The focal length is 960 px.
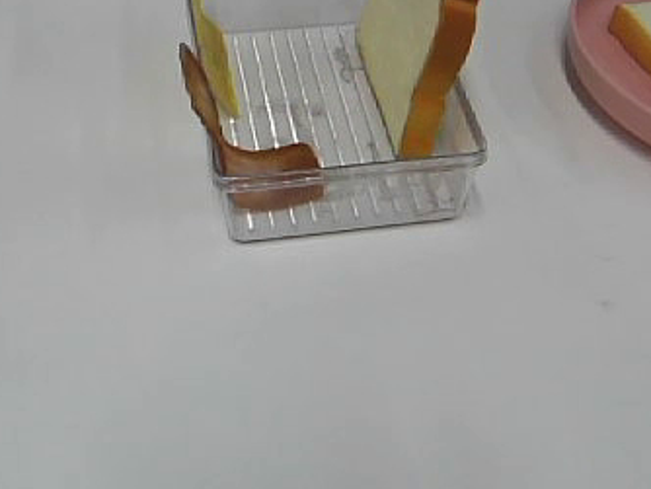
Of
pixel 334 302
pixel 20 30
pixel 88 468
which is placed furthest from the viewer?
pixel 20 30

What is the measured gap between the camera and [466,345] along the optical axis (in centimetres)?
44.5

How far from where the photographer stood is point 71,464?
0.40 metres

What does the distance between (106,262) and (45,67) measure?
15.8 cm

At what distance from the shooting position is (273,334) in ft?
1.46

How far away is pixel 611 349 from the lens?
44.7 cm

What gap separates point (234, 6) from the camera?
1.938ft

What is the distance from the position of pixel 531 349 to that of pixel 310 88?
0.21m

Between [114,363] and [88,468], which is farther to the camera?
[114,363]

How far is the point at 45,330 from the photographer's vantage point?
44.2 cm

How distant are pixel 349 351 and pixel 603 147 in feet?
0.67

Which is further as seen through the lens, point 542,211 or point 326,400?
point 542,211

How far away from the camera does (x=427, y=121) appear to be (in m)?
0.50

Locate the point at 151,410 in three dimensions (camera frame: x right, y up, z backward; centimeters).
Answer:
(-7.5, -7.2, -41.6)

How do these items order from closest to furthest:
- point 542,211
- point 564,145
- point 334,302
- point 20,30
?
point 334,302, point 542,211, point 564,145, point 20,30

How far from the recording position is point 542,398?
1.403 ft

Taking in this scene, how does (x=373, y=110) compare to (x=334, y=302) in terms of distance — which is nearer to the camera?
(x=334, y=302)

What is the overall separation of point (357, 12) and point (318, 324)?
0.785 feet

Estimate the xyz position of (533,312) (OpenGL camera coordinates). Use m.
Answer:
(0.100, -0.033, -0.460)

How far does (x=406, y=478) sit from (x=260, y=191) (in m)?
0.15

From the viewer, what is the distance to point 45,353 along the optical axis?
1.422ft

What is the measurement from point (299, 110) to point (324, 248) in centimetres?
10.6

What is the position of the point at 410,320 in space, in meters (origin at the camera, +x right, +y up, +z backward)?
(0.040, -0.036, -0.454)
